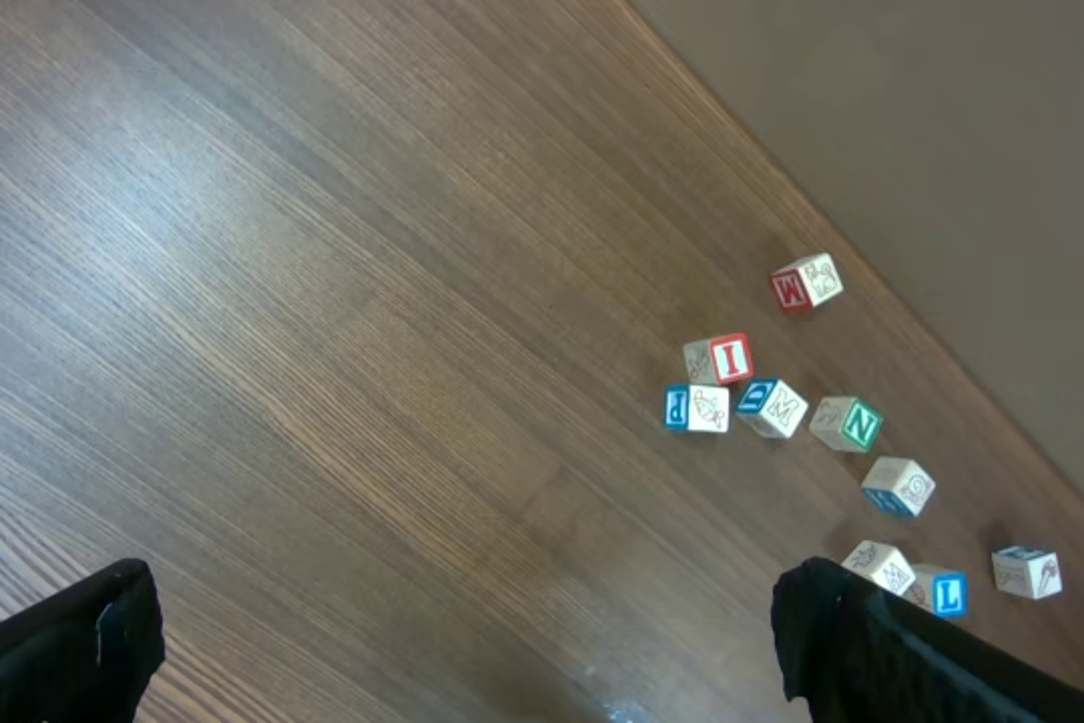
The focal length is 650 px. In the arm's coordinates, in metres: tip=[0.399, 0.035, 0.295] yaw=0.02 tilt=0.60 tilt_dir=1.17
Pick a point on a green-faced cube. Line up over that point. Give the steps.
Green-faced cube: at (846, 424)
Spot straight below the gripper: (339, 460)
Error right in the image ≈ 0.350 m
Error up in the image ≈ 0.025 m
Image right, in the arm's axes = (cos(yaw), sin(yaw)) = (cos(0.02), sin(0.02)) = (1.000, 0.020)
Image up, in the arm's axes = (-sin(yaw), cos(yaw)) = (-0.020, 1.000)
Move = error right * image right + error up * image up = 0.350 * (1.000, 0.020) + 0.025 * (-0.020, 1.000) = (0.349, 0.032) m
Target = tip + move = (0.399, 0.035) + (0.349, 0.032) = (0.748, 0.067) m
Length of the move = sqrt(0.349^2 + 0.032^2) = 0.350 m
Lined up before the move (within 0.02 m)? 0.350 >= 0.02, so no
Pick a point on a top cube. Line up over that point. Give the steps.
Top cube: at (805, 282)
Spot straight below the gripper: (339, 460)
Error right in the image ≈ 0.318 m
Error up in the image ≈ 0.125 m
Image right, in the arm's axes = (cos(yaw), sin(yaw)) = (cos(0.02), sin(0.02)) = (1.000, 0.020)
Image up, in the arm's axes = (-sin(yaw), cos(yaw)) = (-0.020, 1.000)
Move = error right * image right + error up * image up = 0.318 * (1.000, 0.020) + 0.125 * (-0.020, 1.000) = (0.316, 0.131) m
Target = tip + move = (0.399, 0.035) + (0.316, 0.131) = (0.715, 0.166) m
Length of the move = sqrt(0.316^2 + 0.131^2) = 0.342 m
Lined up before the move (within 0.02 m)? 0.342 >= 0.02, so no
